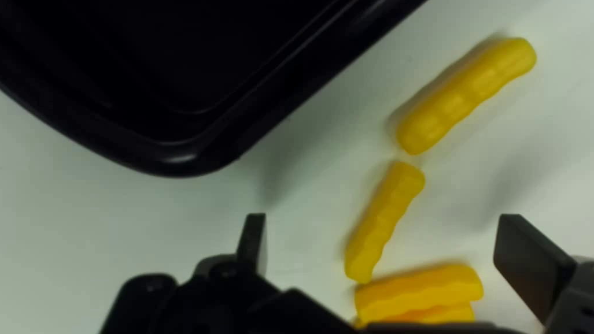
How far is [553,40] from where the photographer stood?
152mm

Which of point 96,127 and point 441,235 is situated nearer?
point 96,127

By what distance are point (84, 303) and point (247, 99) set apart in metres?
0.137

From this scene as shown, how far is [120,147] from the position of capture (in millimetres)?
138

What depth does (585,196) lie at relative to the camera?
175mm

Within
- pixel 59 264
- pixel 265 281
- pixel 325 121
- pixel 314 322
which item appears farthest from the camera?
pixel 59 264

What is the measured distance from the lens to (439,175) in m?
0.173

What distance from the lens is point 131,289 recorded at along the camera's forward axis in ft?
0.346

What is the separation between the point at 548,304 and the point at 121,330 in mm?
120

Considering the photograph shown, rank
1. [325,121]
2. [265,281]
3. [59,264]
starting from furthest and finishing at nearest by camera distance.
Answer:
[59,264], [325,121], [265,281]

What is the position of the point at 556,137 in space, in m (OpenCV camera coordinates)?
(0.101, -0.012, 0.165)

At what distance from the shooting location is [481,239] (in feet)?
0.603

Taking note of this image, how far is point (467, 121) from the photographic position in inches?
6.46

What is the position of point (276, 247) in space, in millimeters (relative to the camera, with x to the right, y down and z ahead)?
(-9, 36, 187)

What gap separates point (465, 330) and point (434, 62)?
0.097 metres

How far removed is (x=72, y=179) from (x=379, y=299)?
5.55 inches

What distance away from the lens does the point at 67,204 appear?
0.180m

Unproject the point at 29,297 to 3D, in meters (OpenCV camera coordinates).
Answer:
(-0.126, 0.062, 0.199)

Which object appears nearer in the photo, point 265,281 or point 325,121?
point 265,281

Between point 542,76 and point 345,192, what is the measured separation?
0.085 m

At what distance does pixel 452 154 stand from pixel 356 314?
0.088m

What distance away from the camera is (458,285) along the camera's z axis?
18.5 cm

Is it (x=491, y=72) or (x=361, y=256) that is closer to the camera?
(x=491, y=72)
